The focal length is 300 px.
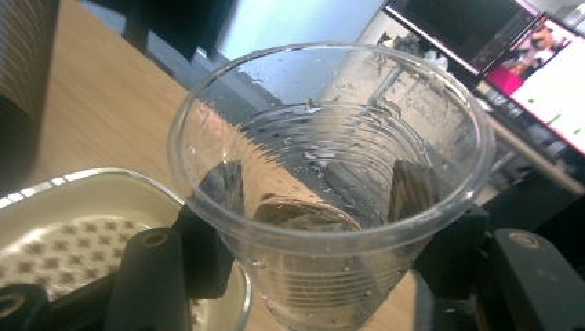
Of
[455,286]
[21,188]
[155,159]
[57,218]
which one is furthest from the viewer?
[155,159]

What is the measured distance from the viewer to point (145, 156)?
0.382 meters

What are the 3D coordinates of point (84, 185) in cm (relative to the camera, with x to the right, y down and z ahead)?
(-13.0, 1.3, 18.7)

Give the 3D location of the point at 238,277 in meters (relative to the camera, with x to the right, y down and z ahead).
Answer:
(-0.035, 0.074, 0.196)

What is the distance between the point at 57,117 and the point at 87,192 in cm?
23.7

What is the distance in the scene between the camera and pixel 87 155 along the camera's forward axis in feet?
1.120

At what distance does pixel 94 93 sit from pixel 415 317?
54.9cm

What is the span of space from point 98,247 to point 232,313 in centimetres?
9.3

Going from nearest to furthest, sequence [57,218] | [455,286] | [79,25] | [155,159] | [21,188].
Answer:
[455,286]
[57,218]
[21,188]
[155,159]
[79,25]

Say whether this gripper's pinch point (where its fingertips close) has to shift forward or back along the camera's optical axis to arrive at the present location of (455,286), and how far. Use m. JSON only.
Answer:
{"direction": "back", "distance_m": 0.036}

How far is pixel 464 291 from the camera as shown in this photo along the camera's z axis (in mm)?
76

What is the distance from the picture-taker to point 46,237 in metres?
0.175

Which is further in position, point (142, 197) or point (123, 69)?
point (123, 69)

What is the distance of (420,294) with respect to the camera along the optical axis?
0.459m

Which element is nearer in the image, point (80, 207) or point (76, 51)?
point (80, 207)

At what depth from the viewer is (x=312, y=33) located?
165.6 cm

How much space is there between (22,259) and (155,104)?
0.337 m

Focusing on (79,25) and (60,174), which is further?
(79,25)

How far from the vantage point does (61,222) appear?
181 mm

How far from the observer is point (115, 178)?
0.651 ft

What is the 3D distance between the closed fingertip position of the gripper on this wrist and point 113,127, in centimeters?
37.1

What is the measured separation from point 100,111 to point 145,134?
63mm

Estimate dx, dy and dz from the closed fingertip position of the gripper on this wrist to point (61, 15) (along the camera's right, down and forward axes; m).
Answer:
(-0.391, -0.254, 0.381)

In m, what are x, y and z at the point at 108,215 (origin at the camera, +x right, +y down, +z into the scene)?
(-0.122, 0.034, 0.198)

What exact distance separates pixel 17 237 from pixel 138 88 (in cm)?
34.8

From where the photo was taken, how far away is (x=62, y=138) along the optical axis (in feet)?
1.116

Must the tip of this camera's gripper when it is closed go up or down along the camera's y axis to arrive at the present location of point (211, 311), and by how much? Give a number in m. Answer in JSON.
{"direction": "down", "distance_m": 0.087}
